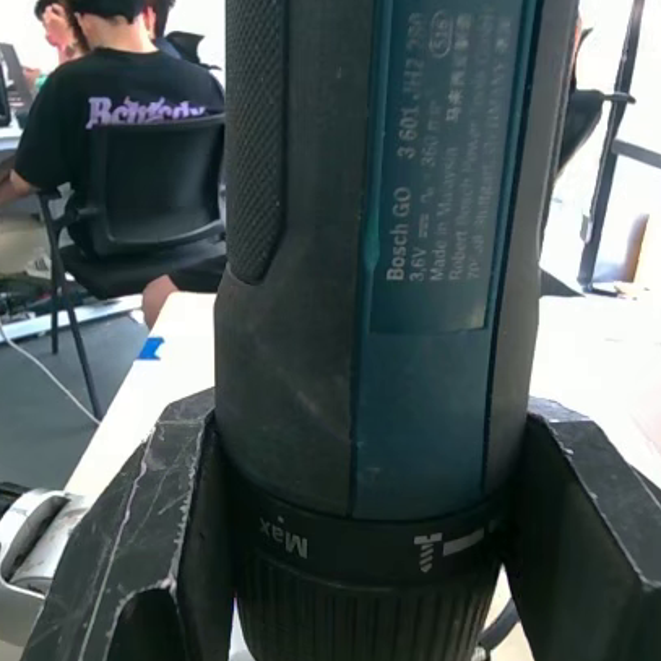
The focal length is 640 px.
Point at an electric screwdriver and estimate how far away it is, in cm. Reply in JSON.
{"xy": [397, 78], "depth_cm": 5.6}
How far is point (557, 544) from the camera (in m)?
0.068
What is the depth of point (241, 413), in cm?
7.2
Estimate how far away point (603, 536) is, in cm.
6.0
